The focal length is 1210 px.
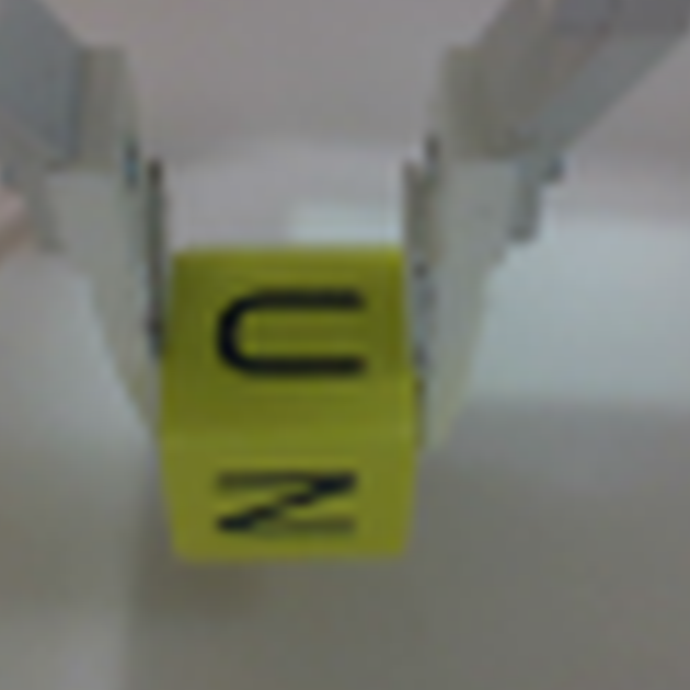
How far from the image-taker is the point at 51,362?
229 mm

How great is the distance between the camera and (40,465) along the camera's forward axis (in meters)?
0.215

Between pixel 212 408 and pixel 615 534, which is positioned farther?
pixel 615 534

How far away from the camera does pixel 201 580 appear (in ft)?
0.662

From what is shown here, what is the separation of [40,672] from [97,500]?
0.032 m

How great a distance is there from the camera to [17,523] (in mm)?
207

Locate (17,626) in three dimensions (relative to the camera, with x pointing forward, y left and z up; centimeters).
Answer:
(19.6, 5.3, -4.6)

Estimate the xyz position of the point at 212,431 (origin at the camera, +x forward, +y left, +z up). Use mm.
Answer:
(170, 19, -12)

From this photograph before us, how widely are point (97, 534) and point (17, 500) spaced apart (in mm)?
16

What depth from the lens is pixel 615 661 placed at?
195mm

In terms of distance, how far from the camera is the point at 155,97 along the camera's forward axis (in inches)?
10.43

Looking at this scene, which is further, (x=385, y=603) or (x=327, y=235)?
(x=327, y=235)

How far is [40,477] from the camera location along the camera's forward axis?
0.213m

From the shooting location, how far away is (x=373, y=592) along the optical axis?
7.92 inches

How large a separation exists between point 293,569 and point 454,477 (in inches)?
1.33

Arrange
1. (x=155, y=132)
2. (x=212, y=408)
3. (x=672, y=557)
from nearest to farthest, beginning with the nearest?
1. (x=212, y=408)
2. (x=672, y=557)
3. (x=155, y=132)

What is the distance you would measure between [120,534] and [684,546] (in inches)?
3.81

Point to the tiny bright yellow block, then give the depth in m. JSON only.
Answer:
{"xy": [281, 419], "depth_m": 0.170}
